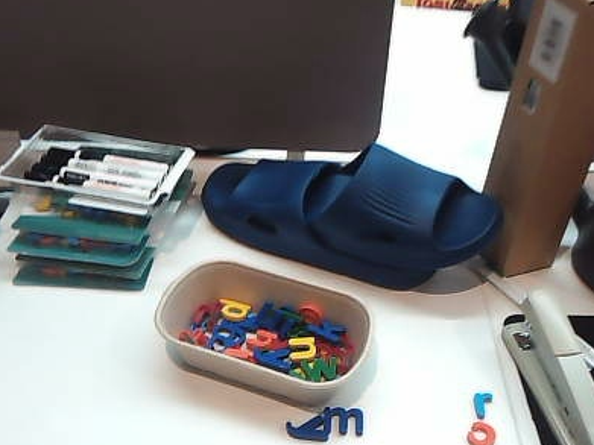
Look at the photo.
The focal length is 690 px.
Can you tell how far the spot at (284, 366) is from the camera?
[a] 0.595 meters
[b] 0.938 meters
a
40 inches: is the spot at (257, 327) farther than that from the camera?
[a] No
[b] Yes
a
